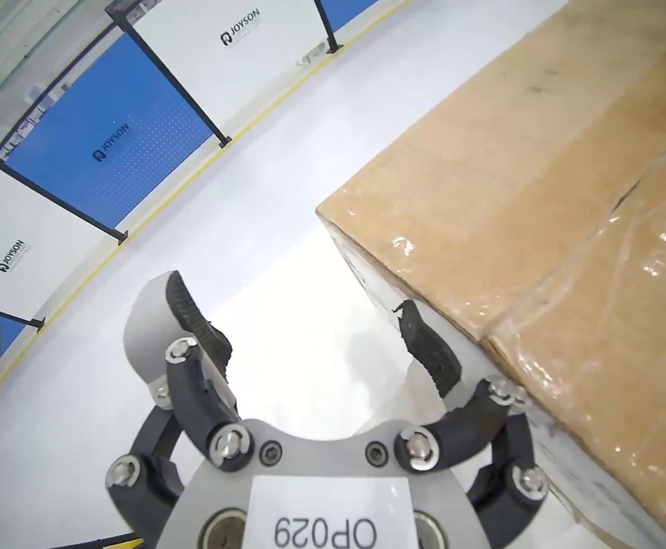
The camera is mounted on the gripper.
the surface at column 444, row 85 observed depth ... 146.6cm.
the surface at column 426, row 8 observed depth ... 208.7cm.
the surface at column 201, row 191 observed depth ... 218.6cm.
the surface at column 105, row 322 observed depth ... 188.5cm.
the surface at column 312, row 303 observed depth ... 113.0cm.
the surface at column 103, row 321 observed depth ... 191.2cm.
